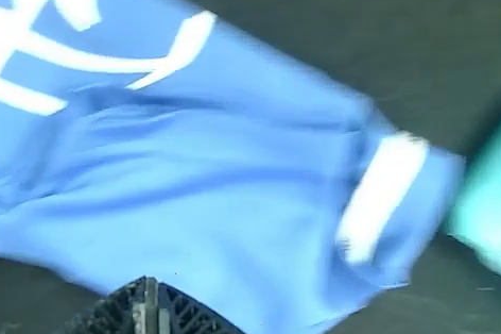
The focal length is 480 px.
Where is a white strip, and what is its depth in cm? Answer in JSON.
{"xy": [377, 196], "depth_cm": 19.9}
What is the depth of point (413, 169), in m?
0.194
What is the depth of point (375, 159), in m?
0.193
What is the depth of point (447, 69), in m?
0.188
